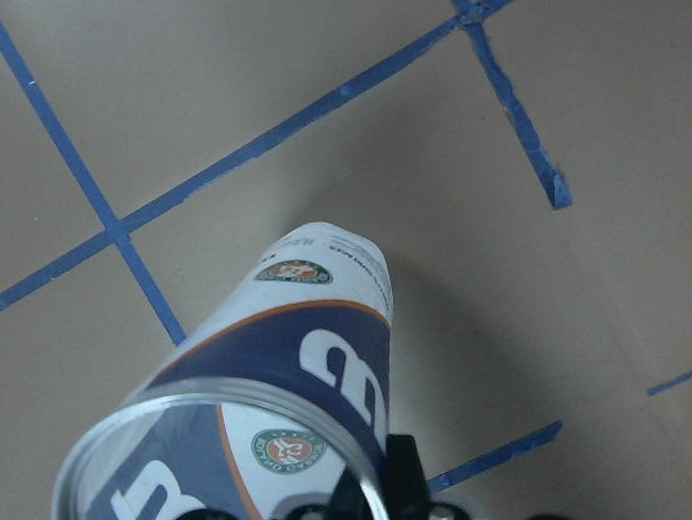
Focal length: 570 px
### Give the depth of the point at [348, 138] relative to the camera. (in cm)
33.4

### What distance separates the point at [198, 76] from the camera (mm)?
336

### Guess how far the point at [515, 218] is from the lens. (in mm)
332

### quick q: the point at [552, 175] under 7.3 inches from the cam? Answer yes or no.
no

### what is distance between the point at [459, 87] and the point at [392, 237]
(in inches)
3.7

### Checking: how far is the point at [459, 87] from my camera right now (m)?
0.323

